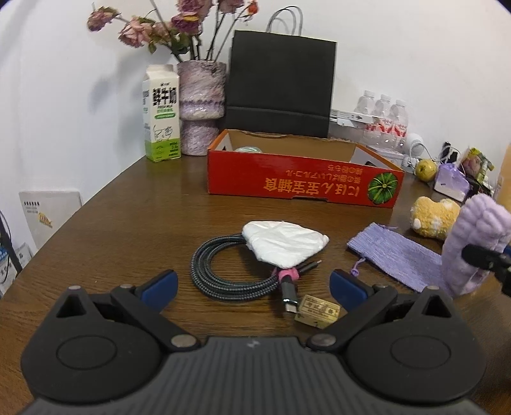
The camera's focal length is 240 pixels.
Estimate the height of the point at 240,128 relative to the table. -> Around 7.4 centimetres.
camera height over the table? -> Around 15.5 centimetres.
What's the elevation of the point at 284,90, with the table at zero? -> Around 17.6 centimetres.
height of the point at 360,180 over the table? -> Around 4.5 centimetres.
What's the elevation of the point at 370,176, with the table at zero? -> Around 5.4 centimetres.
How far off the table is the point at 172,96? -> Around 15.4 centimetres.
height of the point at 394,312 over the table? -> Around 8.6 centimetres.
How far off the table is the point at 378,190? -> Around 3.1 centimetres.
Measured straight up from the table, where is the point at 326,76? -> Around 22.7 centimetres.
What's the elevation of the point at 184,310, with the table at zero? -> Around 0.0 centimetres.
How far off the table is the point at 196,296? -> Around 0.0 centimetres.
